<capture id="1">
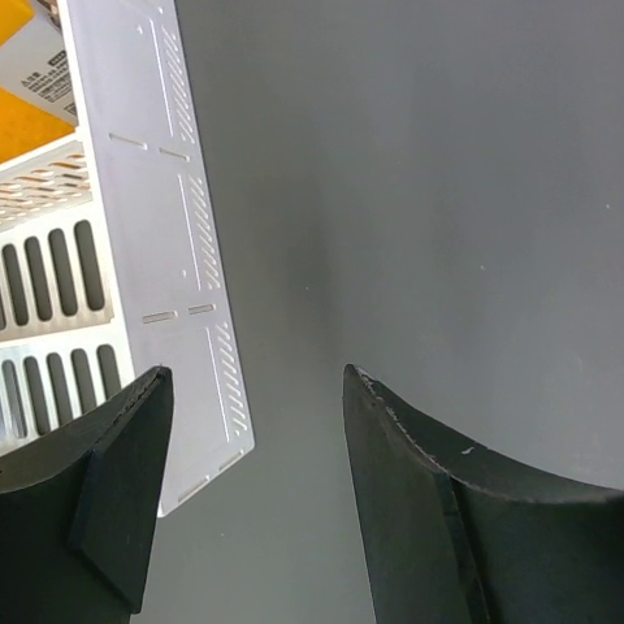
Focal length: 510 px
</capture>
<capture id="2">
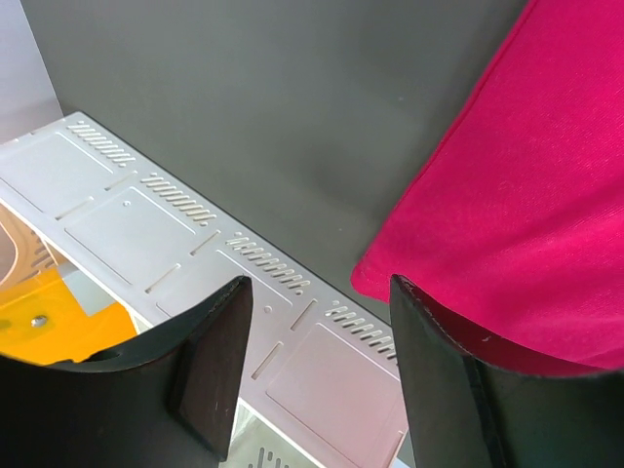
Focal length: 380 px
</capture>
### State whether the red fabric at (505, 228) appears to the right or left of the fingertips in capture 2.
right

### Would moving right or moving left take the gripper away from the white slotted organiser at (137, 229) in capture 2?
right

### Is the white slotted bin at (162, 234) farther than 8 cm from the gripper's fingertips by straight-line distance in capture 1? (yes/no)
yes

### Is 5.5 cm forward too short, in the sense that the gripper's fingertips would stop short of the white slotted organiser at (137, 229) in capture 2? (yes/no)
yes

